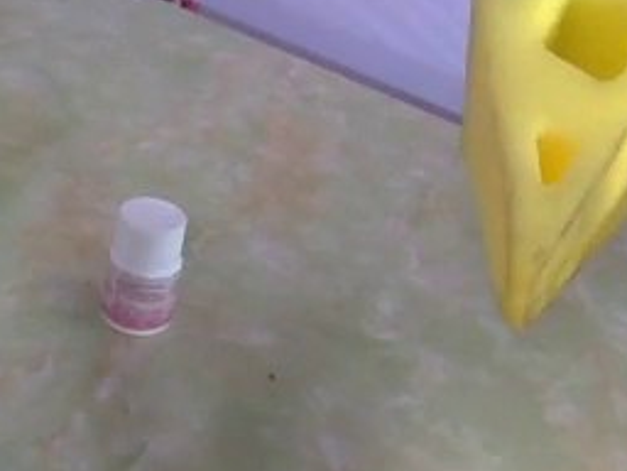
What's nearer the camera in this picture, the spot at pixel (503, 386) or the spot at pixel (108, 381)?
The spot at pixel (108, 381)
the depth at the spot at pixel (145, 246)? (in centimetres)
38.4 cm
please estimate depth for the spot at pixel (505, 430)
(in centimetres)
40.8 cm
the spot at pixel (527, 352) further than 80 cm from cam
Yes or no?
No
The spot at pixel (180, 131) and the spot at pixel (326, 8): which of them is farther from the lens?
The spot at pixel (326, 8)
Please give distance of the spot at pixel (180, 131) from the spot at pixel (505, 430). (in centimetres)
27.1 cm
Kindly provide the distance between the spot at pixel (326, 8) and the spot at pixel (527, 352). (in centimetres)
38.6 cm
